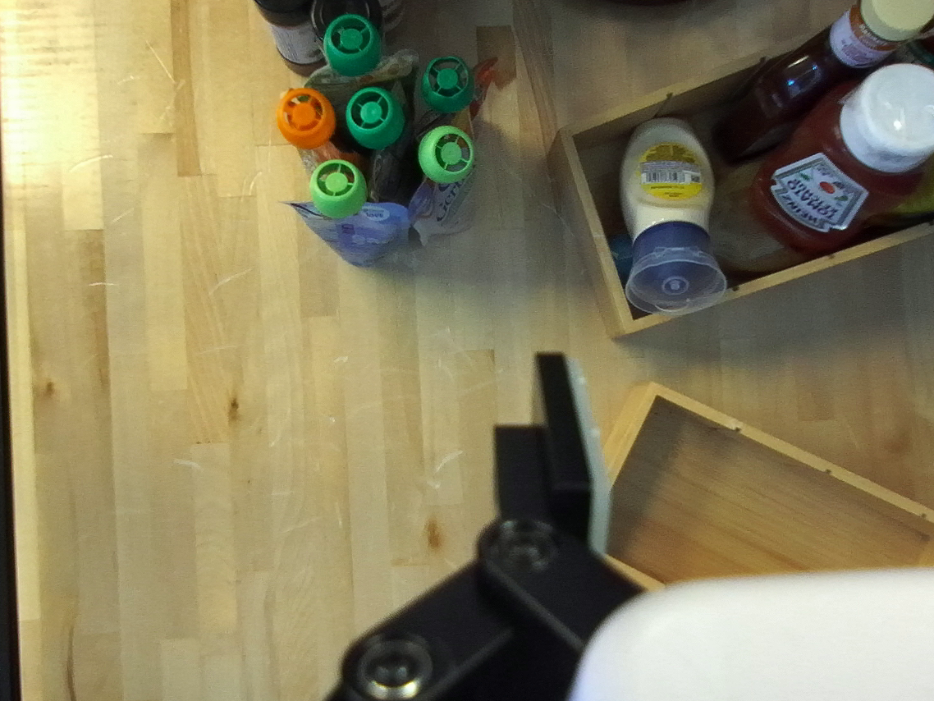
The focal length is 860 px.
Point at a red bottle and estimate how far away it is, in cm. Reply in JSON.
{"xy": [841, 174], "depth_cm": 49.0}
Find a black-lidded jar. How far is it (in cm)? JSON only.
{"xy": [283, 14], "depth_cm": 53.8}
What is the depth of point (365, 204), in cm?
50.4
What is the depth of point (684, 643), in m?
0.074
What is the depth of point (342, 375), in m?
0.635
